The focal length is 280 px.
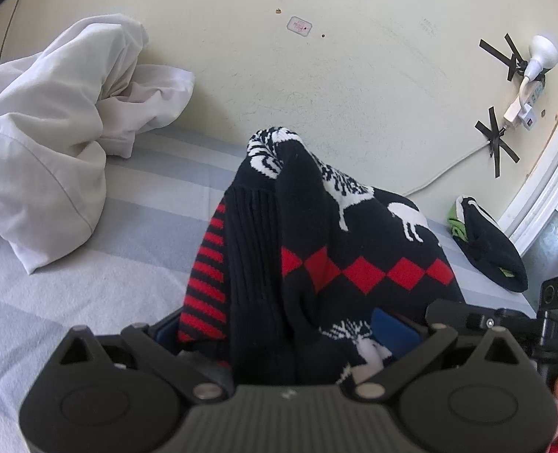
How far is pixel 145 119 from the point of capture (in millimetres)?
275

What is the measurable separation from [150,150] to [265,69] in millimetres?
247

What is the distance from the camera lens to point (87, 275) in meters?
0.15

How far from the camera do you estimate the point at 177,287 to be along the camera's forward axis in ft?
0.60

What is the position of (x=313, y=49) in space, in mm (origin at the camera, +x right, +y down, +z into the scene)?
(60, -311, 407)

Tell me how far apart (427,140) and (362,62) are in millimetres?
233

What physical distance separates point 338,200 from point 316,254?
4.8 centimetres

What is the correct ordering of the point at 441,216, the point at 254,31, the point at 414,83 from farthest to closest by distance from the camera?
1. the point at 441,216
2. the point at 414,83
3. the point at 254,31

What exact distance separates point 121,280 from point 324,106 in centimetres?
45.2

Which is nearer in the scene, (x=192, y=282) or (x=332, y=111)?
(x=192, y=282)

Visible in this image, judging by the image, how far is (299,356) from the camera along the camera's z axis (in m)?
0.12

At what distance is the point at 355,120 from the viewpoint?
49.9 cm

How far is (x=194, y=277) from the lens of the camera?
130 millimetres

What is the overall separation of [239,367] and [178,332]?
0.104 feet

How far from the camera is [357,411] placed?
0.05 metres

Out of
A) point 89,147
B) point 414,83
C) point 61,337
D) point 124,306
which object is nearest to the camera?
point 61,337

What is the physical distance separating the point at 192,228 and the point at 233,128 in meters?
0.31

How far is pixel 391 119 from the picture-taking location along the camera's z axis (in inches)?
19.67

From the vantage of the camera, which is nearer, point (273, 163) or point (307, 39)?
point (273, 163)

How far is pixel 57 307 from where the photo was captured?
0.396ft

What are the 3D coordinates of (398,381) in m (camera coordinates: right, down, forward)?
(0.031, 0.039, 0.057)

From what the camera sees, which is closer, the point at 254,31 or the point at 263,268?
the point at 263,268

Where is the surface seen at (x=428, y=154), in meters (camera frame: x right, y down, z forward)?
(0.343, -0.167, 0.552)
